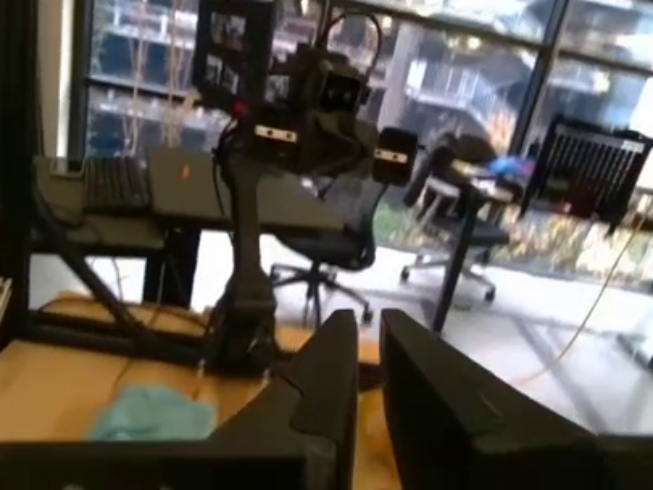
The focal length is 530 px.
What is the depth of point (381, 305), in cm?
322.2
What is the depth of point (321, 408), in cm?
6.5
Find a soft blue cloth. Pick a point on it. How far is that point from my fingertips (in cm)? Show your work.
Where the fingertips would meet: pixel (374, 330), depth ≈ 10.9 cm
Soft blue cloth: pixel (150, 415), depth ≈ 70.2 cm
Forward = object depth - fingertip depth = 70.2 - 10.9 = 59.3 cm
Right of the fingertips ≈ -24.3 cm
Down from the fingertips ≈ 21.5 cm
Distance = sqrt(forward^2 + right^2 + down^2) = sqrt(59.3^2 + (-24.3)^2 + 21.5^2) = 67.6 cm
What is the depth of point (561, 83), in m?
3.884
